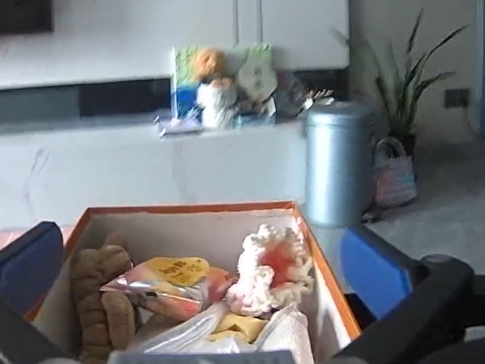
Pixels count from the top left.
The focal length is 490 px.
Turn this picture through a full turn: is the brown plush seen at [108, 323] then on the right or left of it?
left
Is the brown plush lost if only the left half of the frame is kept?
no
